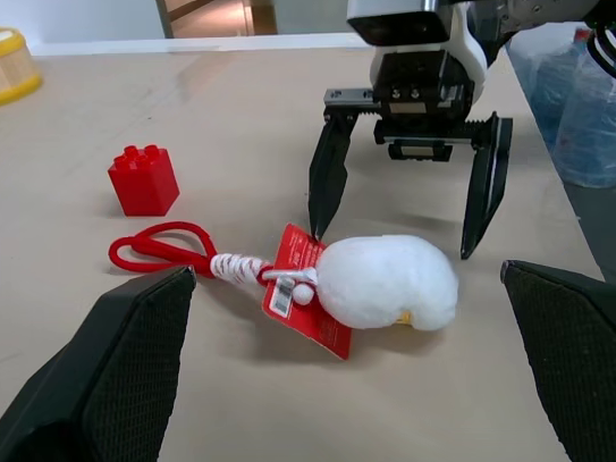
Input: 0.77in: is the red cube wider than that?
Output: Yep.
